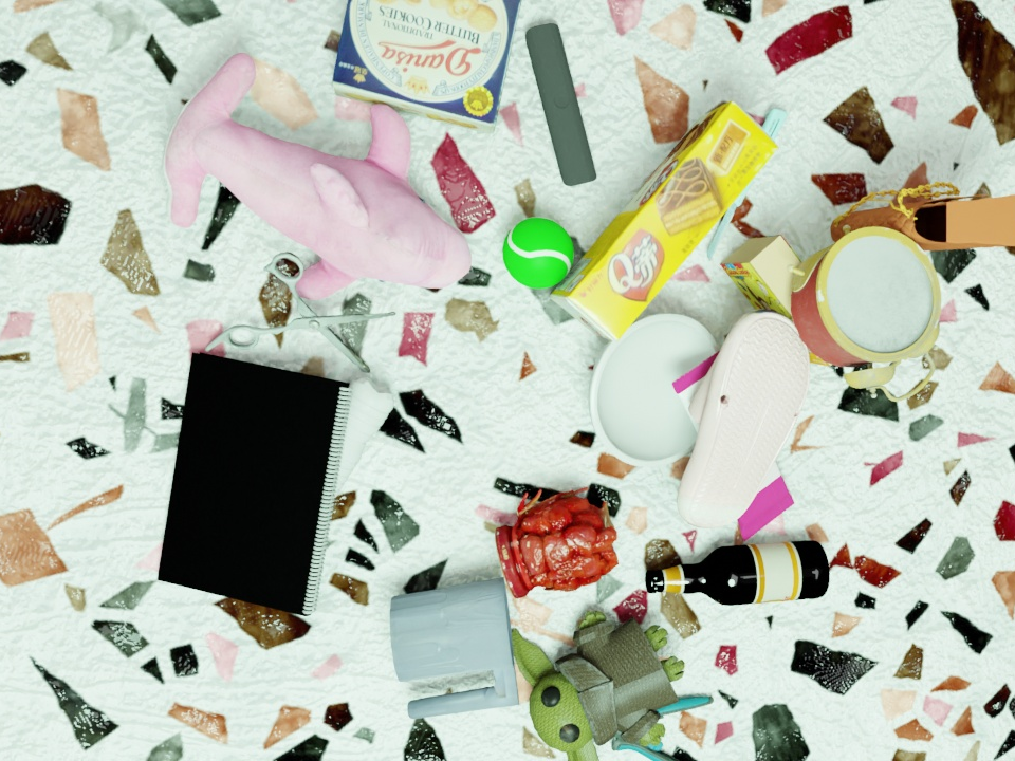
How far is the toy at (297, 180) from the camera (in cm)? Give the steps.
Opposite edges: (184, 108), (469, 271)
Physical span ≈ 27.4 cm
Span in pixels = √((469 - 184)² + (271 - 108)²) = 328 px
Focal length ≈ 970 px
Distance = focal length × physical span / span in pixels = 970 × 27.4 / 328 = 81.0 cm
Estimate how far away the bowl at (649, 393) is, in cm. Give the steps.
Opposite edges: (652, 314), (652, 463)
Physical span ≈ 14.3 cm
Span in pixels = 463 - 314 = 149 px
Distance = focal length × physical span / span in pixels = 970 × 14.3 / 149 = 93.1 cm
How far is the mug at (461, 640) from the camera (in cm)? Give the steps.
Opposite edges: (445, 587), (462, 712)
Physical span ≈ 11.7 cm
Span in pixels = √((462 - 445)² + (712 - 587)²) = 126 px
Distance = focal length × physical span / span in pixels = 970 × 11.7 / 126 = 90.1 cm
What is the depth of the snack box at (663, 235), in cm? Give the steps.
Opposite edges: (753, 120), (581, 319)
Physical span ≈ 24.2 cm
Span in pixels = √((753 - 581)² + (319 - 120)²) = 263 px
Distance = focal length × physical span / span in pixels = 970 × 24.2 / 263 = 89.3 cm
